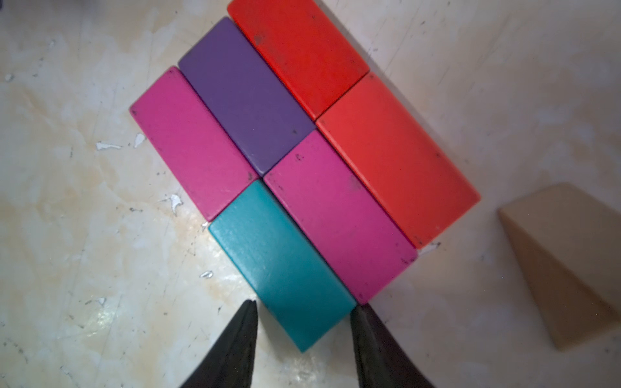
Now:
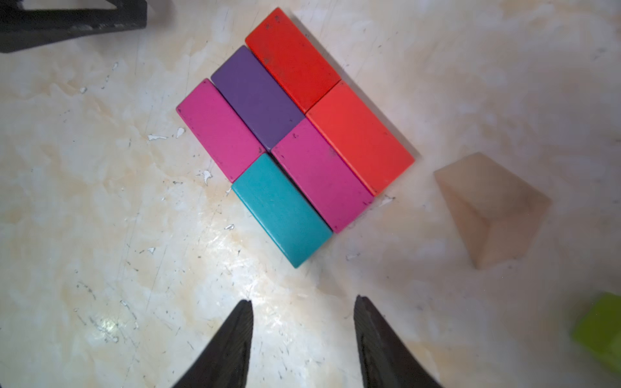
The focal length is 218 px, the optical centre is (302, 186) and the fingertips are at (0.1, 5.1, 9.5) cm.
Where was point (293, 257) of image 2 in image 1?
[298, 336]
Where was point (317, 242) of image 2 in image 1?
[333, 316]
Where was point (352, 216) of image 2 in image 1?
[386, 280]
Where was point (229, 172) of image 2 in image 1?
[205, 206]
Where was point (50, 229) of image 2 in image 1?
out of view
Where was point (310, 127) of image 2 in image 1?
[322, 144]
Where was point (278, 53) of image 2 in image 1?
[277, 29]
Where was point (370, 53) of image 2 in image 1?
[408, 33]
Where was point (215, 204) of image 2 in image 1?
[186, 242]
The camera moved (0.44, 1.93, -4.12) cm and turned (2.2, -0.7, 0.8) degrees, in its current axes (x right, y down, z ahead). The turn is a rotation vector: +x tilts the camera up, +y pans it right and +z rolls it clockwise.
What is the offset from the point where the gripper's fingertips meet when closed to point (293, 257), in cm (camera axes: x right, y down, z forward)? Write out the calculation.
Same point in image 1: (298, 336)
Lens distortion: small
With the camera's turn undone = (298, 336) rotated by (-2.2, 0.7, -0.8) degrees = (303, 349)
Shift in y = 349 − 257 = 92 px
Pixels from centre = 349 − 186 = 163 px
Depth = (focal length × move down − pixels from centre × move ahead) / shift = (218 × 1.93 − 163 × (-4.12)) / 92 = (420.74 − (-671.56)) / 92 = 1092.3 / 92 = 11.9 cm
Right of the camera ≈ -0.5 cm
Down from the camera ≈ 3.6 cm
Offset = (right, down, depth) − fingertips = (-0.5, 3.6, 11.9) − (0.1, 5.1, 9.5) = (-0.6, -1.5, 2.4) cm
Would closing now pinch that exact spot? no
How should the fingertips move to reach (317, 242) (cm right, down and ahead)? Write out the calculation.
Same point in image 1: (333, 316)
Lens distortion: small
With the camera's turn undone = (333, 316) rotated by (-2.2, 0.7, -0.8) degrees = (338, 327)
Shift in y = 327 − 242 = 85 px
Pixels from centre = 327 − 186 = 141 px
Depth = (focal length × move down − pixels from centre × move ahead) / shift = (218 × 1.93 − 141 × (-4.12)) / 85 = (420.74 − (-580.92)) / 85 = 1001.66 / 85 = 11.8 cm
Right of the camera ≈ 0.8 cm
Down from the camera ≈ 2.8 cm
Offset = (right, down, depth) − fingertips = (0.8, 2.8, 11.8) − (0.1, 5.1, 9.5) = (0.7, -2.3, 2.3) cm
Would closing now pinch that exact spot? no
